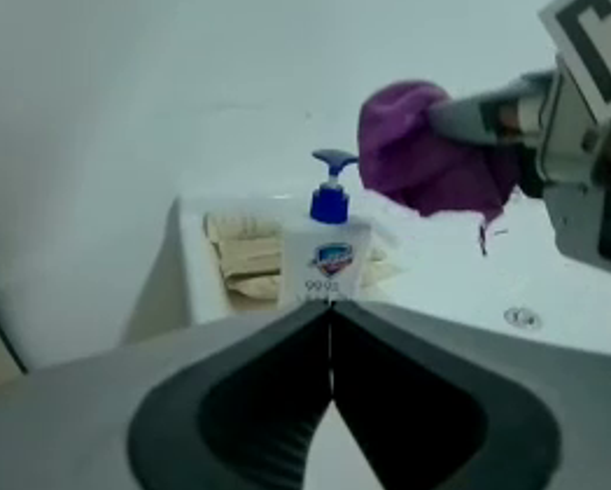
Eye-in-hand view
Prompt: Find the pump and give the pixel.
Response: (x=325, y=204)

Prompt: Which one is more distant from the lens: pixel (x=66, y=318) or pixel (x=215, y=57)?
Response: pixel (x=66, y=318)

